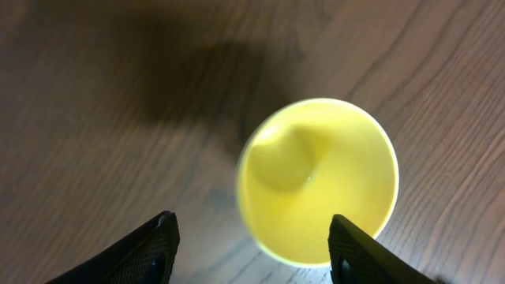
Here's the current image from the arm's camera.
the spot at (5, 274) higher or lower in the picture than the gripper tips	lower
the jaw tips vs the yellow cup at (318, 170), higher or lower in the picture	lower
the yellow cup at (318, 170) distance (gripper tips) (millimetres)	110
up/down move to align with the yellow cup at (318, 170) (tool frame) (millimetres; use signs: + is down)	28
